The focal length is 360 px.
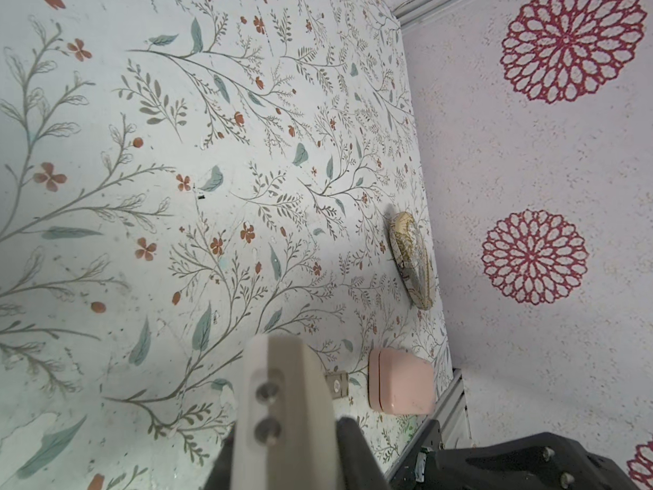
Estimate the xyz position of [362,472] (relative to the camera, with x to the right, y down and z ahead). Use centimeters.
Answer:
(0.7, 4.3, 7.3)

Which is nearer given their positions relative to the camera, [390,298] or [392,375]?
[392,375]

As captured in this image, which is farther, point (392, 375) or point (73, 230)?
point (392, 375)

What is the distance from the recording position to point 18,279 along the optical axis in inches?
6.23

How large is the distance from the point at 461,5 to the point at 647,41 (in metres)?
0.32

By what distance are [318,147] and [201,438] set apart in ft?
0.97

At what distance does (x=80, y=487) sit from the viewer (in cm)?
17.1

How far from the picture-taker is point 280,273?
322 millimetres

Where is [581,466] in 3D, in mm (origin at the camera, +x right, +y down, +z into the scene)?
(140, 115, 214)

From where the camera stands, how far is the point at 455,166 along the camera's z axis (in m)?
0.79

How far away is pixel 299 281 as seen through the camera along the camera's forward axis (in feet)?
1.14

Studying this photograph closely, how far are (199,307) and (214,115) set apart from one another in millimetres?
143

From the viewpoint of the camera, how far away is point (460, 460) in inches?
8.84

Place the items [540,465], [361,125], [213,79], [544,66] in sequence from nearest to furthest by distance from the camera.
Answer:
[540,465] → [213,79] → [361,125] → [544,66]

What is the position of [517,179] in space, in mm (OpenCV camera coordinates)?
(370, -121, 728)

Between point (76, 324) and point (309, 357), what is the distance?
15.6 centimetres

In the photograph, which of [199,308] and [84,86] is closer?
[84,86]

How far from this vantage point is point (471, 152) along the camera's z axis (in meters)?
0.77

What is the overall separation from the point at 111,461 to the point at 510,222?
74.5cm

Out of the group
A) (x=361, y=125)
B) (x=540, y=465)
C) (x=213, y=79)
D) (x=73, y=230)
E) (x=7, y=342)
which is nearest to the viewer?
(x=7, y=342)

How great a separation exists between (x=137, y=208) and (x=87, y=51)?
9.1cm

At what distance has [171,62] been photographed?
248 millimetres

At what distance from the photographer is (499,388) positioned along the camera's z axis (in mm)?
761
